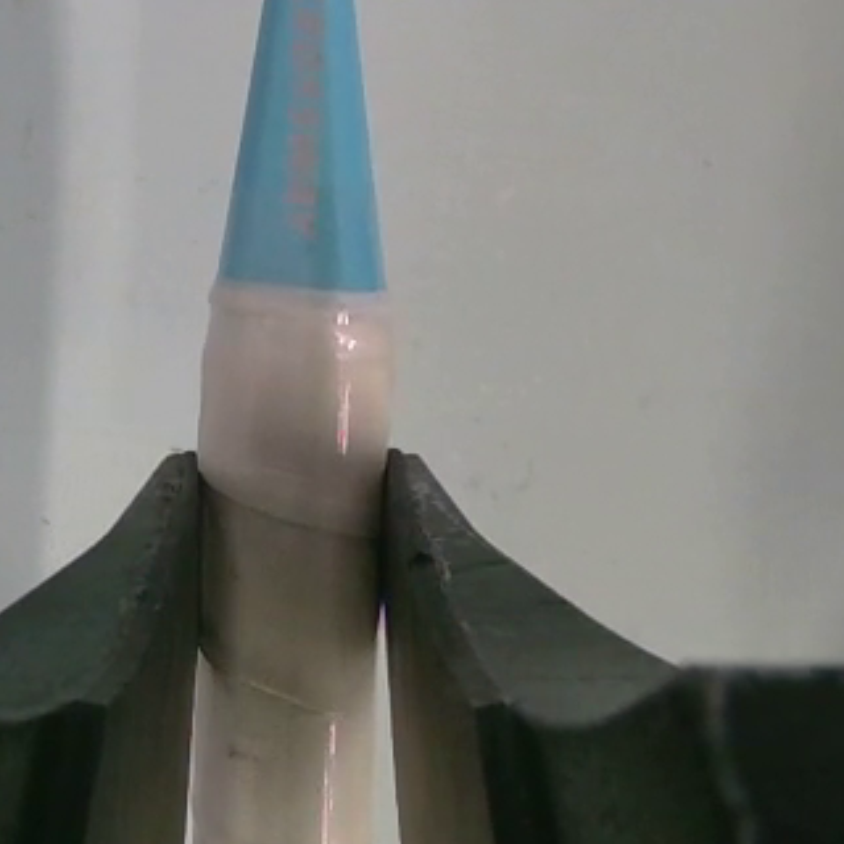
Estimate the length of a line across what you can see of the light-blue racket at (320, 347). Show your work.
Actual span: about 2.3 cm
Edge pixels: (205, 342), (392, 351)
Span in the image = sqrt((392 - 205)^2 + (351 - 342)^2) = 187 px
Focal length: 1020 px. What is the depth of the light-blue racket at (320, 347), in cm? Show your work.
Depth = focal length * actual span / span in the image = 1020 * 2.3 / 187 = 12.5 cm
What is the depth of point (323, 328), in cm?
12.2
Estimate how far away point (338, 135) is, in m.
0.124
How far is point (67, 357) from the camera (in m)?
0.231
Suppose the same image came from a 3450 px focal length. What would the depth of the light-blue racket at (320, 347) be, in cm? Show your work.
Depth = focal length * actual span / span in the image = 3450 * 2.3 / 187 = 42.4 cm
